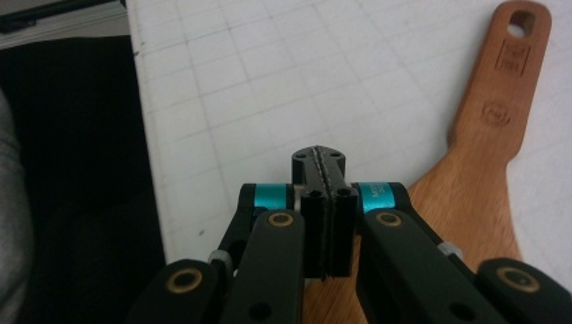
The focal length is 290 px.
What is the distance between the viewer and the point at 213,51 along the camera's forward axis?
0.497 feet

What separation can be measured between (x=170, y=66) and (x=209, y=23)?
0.035m

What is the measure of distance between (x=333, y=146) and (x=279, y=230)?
6.5cm

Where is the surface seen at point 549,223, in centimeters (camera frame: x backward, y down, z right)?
(-10.3, 2.2, 9.3)

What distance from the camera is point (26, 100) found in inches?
8.95

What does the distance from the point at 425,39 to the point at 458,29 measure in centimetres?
1.9

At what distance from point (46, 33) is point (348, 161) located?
1.453 meters

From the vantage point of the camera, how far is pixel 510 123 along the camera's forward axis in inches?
4.63

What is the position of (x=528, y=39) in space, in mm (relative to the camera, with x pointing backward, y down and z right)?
(-135, -57, 113)

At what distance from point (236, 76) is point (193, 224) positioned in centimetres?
7.4

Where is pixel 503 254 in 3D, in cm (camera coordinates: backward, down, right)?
(-9.9, 3.2, 7.4)

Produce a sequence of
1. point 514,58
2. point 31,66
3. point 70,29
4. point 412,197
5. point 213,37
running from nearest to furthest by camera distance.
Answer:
1. point 412,197
2. point 514,58
3. point 213,37
4. point 31,66
5. point 70,29

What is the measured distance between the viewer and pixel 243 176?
0.119 m

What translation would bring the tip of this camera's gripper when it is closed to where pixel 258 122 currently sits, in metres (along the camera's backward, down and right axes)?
(-0.018, -0.024, -0.021)

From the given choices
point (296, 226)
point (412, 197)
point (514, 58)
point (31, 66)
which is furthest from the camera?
point (31, 66)

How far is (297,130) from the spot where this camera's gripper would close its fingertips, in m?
0.025

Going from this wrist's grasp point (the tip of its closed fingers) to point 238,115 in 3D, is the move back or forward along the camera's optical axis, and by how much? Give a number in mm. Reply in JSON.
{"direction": "forward", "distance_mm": 20}

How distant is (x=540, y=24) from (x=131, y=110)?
0.263 metres

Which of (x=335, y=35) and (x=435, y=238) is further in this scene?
(x=335, y=35)

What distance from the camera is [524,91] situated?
124 mm

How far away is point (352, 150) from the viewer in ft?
0.396

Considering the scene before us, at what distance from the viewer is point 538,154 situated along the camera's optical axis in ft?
0.376

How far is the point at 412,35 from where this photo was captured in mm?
148

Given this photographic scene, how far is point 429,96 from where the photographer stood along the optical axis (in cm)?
13.0

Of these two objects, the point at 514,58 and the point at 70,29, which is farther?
the point at 70,29

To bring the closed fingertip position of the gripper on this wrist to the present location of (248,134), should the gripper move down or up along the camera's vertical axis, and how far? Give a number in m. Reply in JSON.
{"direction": "up", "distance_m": 0.018}

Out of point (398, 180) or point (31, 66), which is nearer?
point (398, 180)
